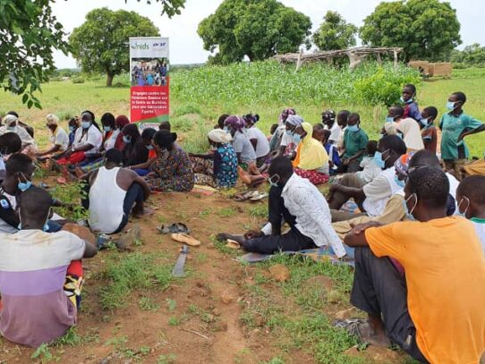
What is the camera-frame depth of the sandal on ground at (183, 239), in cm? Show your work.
Edge pixels: (170, 234), (200, 244)
Physical size parallel to the image plane ≈ 33.7 cm
Apparent size = √((200 - 170)² + (244 - 234)²) = 32 px
Focal length ≈ 470 px
Distance from the camera = focal length · physical size / apparent size = 470 · 33.7 / 32 = 495.0 cm
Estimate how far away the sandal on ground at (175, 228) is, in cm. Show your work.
Edge pixels: (157, 228), (188, 227)
Physical size parallel to the image plane ≈ 35.4 cm
Apparent size = √((188 - 157)² + (228 - 227)²) = 31 px
Distance from the camera = focal length · physical size / apparent size = 470 · 35.4 / 31 = 536.7 cm
